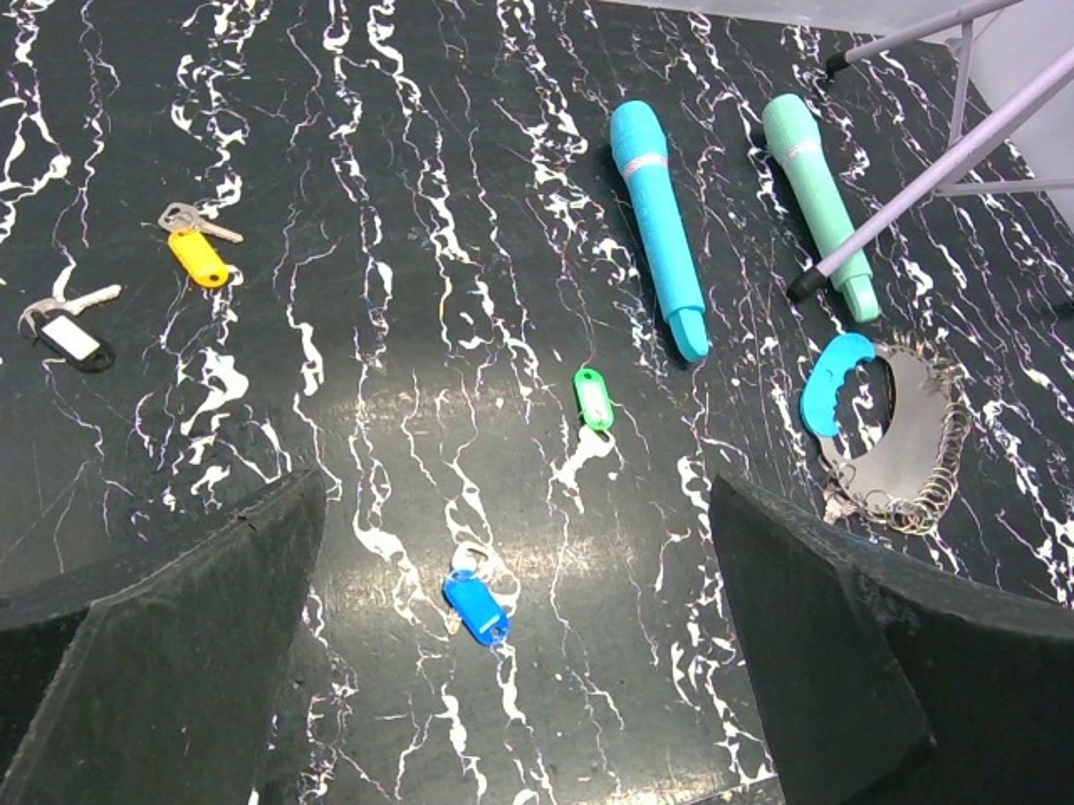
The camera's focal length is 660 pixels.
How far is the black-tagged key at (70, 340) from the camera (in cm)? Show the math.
Physical size ≈ 5.4 cm
Opposite edges: (37, 314), (106, 367)
Apparent size = sqrt((106 - 37)^2 + (367 - 314)^2) = 87 px
Depth = focal length * physical size / apparent size = 660 * 5.4 / 87 = 41.0 cm
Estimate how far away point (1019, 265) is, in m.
0.665
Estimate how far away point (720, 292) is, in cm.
54.1
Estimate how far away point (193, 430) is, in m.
0.385
